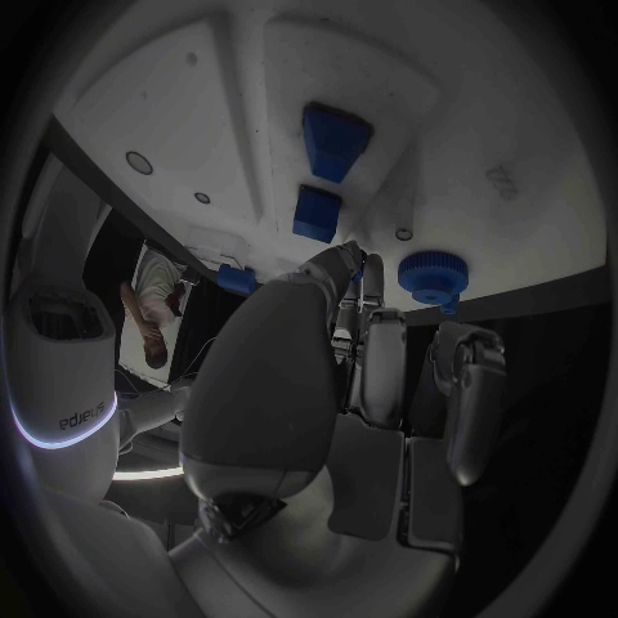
Give me the range from the camera to the blue gear near <433, 273>.

11.1cm.

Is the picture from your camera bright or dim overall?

Dim

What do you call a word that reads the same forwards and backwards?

A palindrome

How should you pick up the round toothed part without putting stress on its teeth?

Grip it gently by its central hub

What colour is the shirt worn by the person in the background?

White

